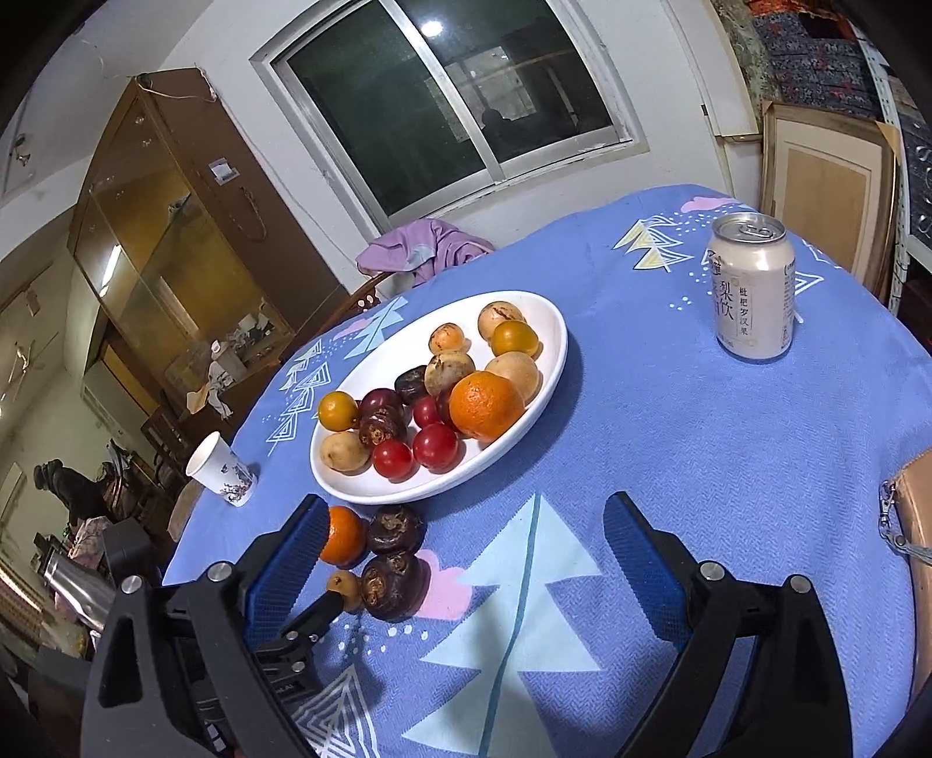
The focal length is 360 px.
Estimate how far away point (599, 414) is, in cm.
23.7
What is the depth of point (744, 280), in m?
0.16
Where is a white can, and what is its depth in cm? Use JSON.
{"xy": [752, 259], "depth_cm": 14.9}
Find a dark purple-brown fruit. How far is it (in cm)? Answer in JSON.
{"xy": [396, 580], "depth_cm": 19.1}
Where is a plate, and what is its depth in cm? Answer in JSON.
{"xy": [406, 351], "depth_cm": 40.7}
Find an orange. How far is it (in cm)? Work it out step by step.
Pixel: (487, 403)
Edge pixels: (459, 429), (508, 380)
Apparent size = sqrt((508 - 459)^2 + (429 - 380)^2) = 69 px
Real size ≈ 4.3 cm
Distance = focal length * real size / apparent size = 360 * 4.3 / 69 = 22.4 cm
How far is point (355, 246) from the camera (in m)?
1.38
